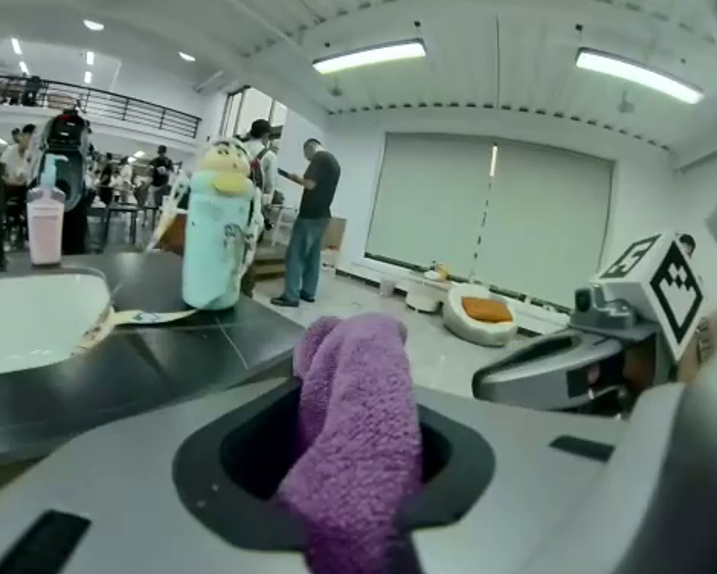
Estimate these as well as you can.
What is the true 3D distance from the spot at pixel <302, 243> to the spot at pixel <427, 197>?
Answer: Somewhere around 2.23 metres.
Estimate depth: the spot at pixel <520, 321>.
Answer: About 2.87 metres from the camera.
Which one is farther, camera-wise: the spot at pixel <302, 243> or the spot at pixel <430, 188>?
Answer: Probably the spot at pixel <430, 188>.
